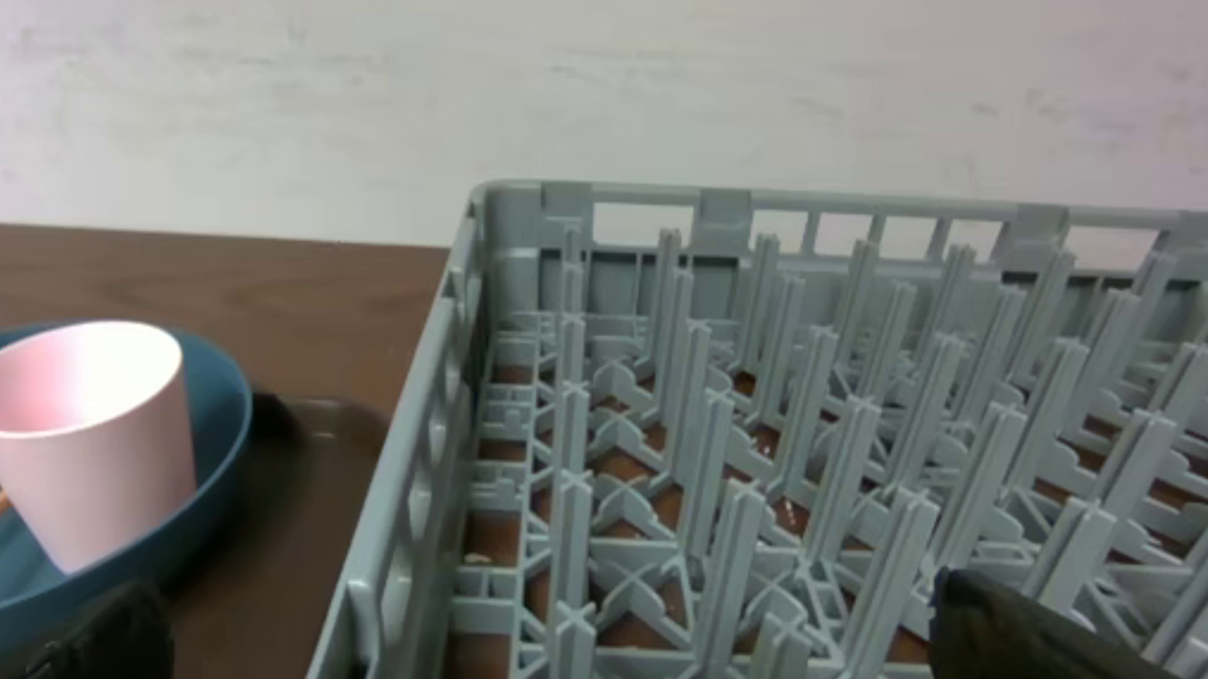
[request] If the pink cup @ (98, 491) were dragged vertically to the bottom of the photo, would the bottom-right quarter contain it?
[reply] no
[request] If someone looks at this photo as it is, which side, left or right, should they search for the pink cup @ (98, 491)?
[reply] left
